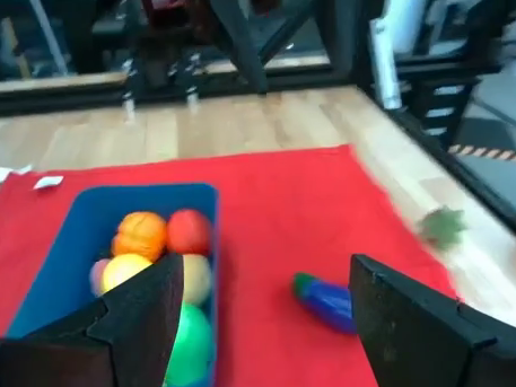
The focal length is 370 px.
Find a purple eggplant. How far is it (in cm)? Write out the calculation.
Pixel: (324, 297)
Edge pixels: (320, 317), (332, 284)
Size in pixels = √((332 − 320)² + (317 − 284)²) = 35 px
Physical size ≈ 2.7 cm
Distance = focal length × physical size ÷ size in pixels = 370 × 2.7 ÷ 35 = 28.5 cm
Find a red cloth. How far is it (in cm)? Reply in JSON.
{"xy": [306, 212], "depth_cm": 39.2}
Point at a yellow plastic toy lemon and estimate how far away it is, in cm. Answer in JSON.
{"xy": [123, 266], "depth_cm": 27.8}
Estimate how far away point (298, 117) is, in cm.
57.8
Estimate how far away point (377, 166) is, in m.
0.463
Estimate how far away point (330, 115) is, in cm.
57.8
